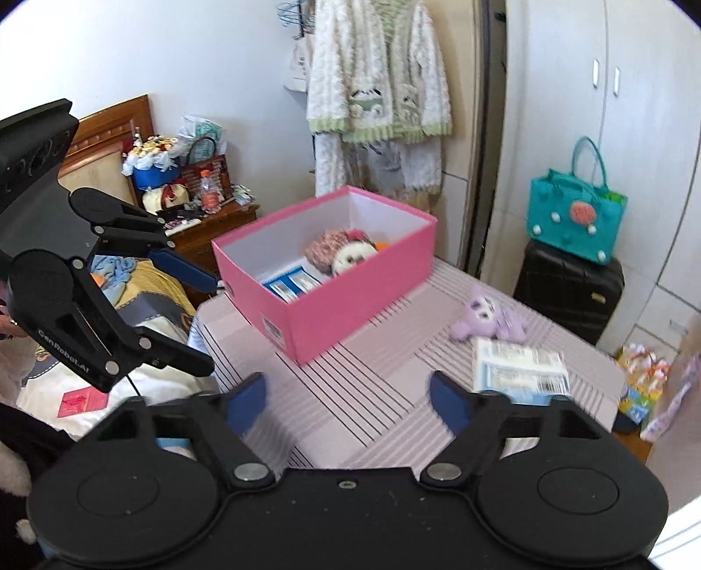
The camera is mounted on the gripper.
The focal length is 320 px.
- Give the range difference of pixel (295, 81) relative to pixel (93, 148). In m, please. Number only.
= 0.34
- For this image, determine the depth of pixel (236, 215). In m, please. Number only.
= 1.19
- how far is pixel (79, 355) from pixel (196, 123) in real life
In m, please. Number only.
= 1.40
